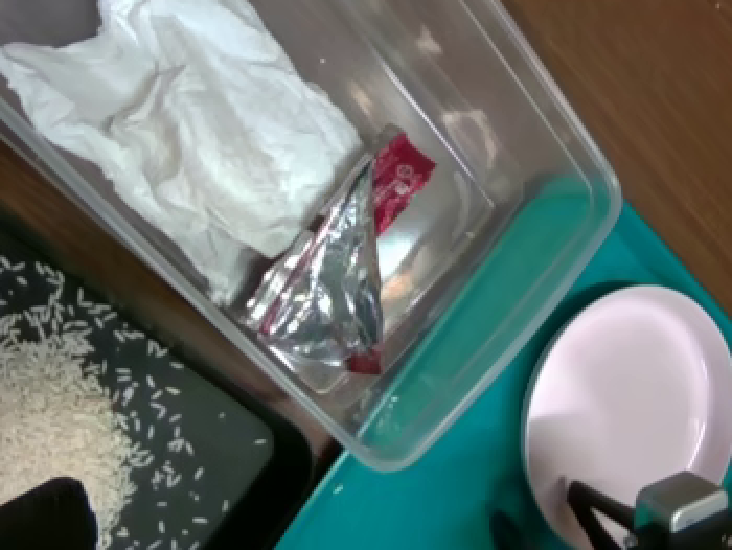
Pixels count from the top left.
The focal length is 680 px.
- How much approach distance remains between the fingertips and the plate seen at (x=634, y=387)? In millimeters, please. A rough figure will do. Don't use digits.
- Three hundred twenty-two millimetres
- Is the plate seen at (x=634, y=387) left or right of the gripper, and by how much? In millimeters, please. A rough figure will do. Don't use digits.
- Right by one hundred fifty millimetres
